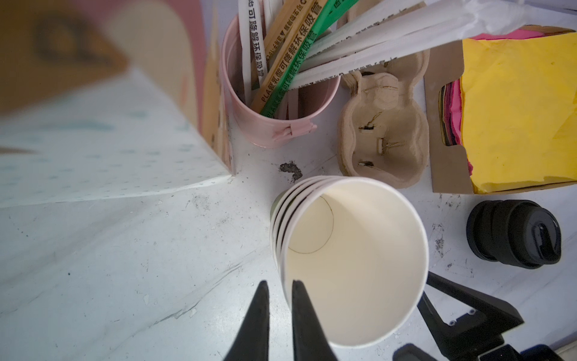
Q: If this photo were flipped top to bottom, which half would the pulp cup carrier at pixel 384,137 appear in, left or right?
A: right
Q: If I tell someone standing where the camera is to look left of the pulp cup carrier at pixel 384,137 to find the black lids at pixel 511,234, is that correct advice?
A: no
